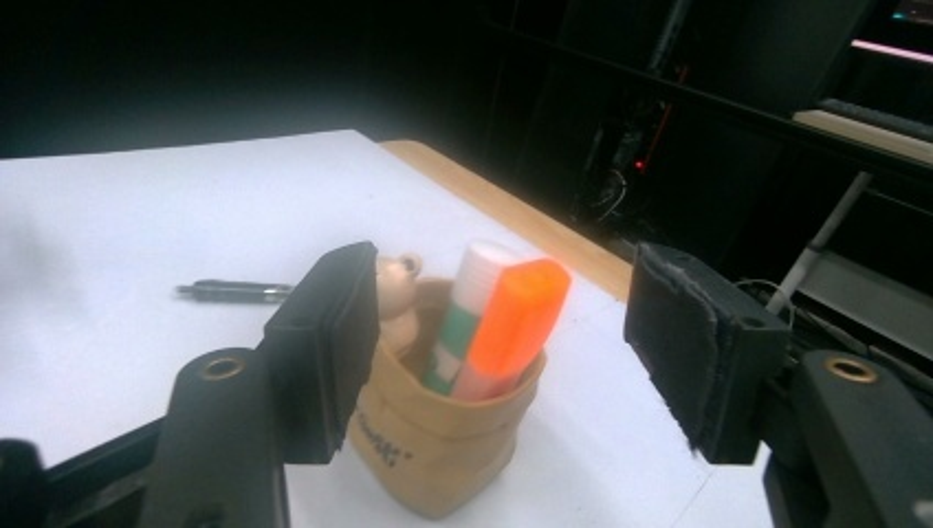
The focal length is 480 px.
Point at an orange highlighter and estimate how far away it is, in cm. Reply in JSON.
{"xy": [529, 293], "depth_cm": 14.4}
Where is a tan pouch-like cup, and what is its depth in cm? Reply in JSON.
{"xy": [432, 441], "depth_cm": 17.9}
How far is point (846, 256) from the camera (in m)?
1.306
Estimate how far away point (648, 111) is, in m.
1.811
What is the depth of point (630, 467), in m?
0.250
